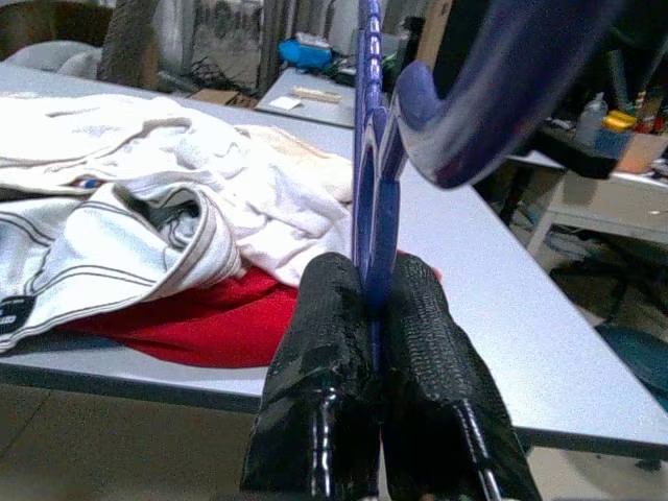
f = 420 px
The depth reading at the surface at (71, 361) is 9 inches.
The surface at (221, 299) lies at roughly 10 inches from the camera.
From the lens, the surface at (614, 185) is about 39 inches away.
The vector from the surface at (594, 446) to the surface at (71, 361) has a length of 13 inches.
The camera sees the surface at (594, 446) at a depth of 11 inches.
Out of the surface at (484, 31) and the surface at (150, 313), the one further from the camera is the surface at (150, 313).
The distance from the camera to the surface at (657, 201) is 40 inches.
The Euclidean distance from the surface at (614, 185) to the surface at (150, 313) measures 43 inches.
